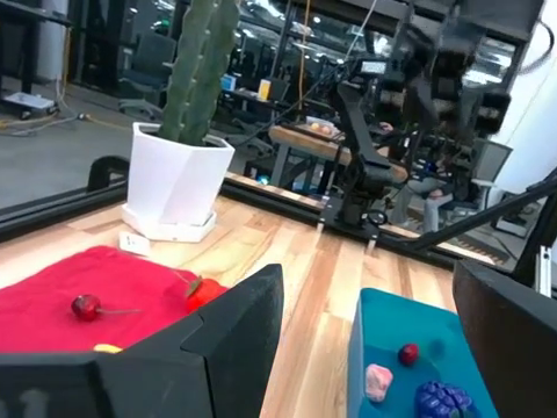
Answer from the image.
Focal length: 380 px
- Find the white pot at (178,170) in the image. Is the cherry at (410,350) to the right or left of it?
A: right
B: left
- A
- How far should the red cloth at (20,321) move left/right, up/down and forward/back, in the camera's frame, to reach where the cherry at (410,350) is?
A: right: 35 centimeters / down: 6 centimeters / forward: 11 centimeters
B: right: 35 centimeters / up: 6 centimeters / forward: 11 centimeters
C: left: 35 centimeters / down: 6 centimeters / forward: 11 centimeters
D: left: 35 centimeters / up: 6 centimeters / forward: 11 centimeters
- A
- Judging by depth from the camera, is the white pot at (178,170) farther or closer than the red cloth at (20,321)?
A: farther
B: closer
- A
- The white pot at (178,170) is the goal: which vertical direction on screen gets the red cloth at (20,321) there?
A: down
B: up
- B
